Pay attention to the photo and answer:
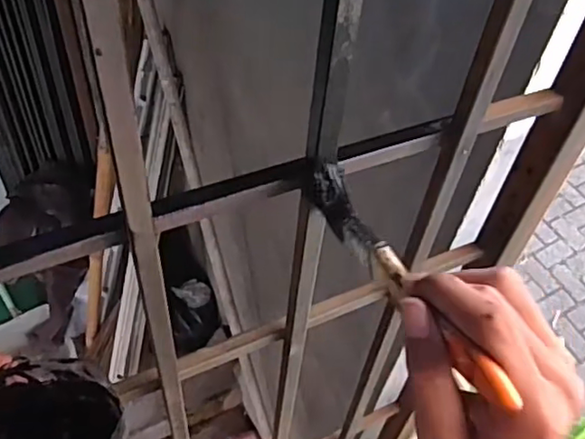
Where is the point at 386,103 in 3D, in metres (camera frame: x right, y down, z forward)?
(0.124, -0.154, 0.783)

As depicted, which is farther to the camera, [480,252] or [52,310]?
[52,310]

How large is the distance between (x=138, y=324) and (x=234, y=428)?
1.853ft

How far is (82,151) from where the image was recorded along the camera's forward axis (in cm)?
198.3

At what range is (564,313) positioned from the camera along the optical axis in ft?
8.478

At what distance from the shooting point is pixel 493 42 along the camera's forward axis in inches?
13.83

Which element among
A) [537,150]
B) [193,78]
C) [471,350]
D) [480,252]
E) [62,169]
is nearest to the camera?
[471,350]

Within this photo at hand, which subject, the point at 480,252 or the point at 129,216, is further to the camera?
the point at 480,252

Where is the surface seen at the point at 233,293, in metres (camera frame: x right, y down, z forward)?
(-0.151, 0.188, 1.532)

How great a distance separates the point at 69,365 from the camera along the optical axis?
1.153ft

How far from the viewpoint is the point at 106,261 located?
205.4 centimetres

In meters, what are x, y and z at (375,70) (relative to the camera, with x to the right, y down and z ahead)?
(0.111, -0.199, 0.787)

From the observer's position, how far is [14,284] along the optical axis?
198.2 centimetres

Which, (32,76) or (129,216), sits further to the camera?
(32,76)

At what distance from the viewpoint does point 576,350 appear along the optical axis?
253.8 centimetres

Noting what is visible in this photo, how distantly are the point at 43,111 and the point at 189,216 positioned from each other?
170.9 cm

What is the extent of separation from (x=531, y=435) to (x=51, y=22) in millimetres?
1772

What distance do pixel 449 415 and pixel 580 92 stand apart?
0.949 feet

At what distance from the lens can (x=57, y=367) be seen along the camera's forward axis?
348mm

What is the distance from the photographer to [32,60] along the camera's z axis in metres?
1.768

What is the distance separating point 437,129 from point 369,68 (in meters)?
0.403

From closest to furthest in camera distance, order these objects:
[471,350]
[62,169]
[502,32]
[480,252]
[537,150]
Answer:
[471,350]
[502,32]
[537,150]
[480,252]
[62,169]

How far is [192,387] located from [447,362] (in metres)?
1.918
